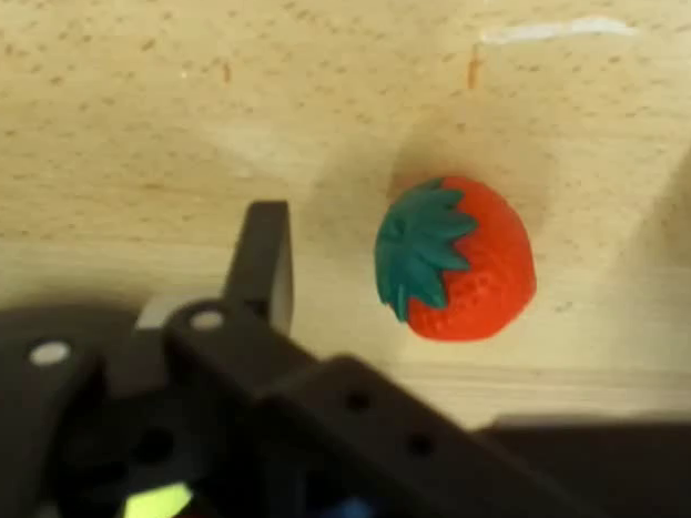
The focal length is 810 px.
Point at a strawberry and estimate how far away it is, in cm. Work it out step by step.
Pixel: (456, 280)
Edge pixels: (441, 179), (464, 340)
Size in pixels = sqrt((464 - 441)**2 + (340 - 179)**2) = 163 px
True size ~ 4.3 cm
Depth = focal length * true size / size in pixels = 810 * 4.3 / 163 = 21.4 cm
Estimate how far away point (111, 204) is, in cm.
24.0
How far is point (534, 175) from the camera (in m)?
0.24
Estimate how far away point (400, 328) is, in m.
0.27
